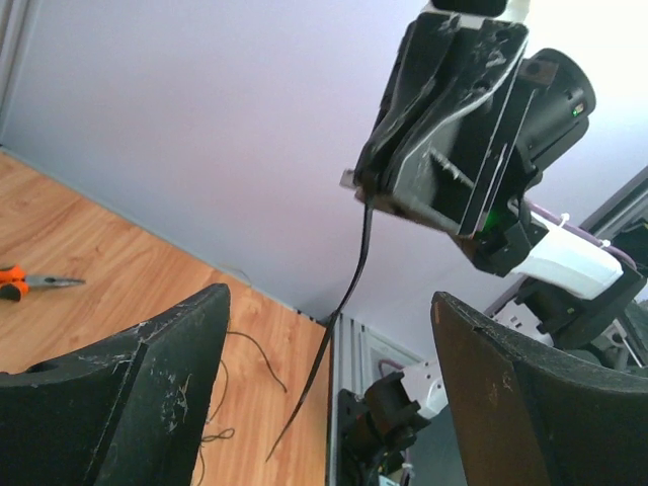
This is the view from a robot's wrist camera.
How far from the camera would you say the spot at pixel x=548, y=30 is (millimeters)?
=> 585 mm
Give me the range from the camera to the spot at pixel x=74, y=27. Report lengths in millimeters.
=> 610 mm
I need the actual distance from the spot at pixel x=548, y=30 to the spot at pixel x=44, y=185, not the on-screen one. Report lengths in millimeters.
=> 825 mm
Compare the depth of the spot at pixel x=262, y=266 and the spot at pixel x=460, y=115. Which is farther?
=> The spot at pixel x=262, y=266
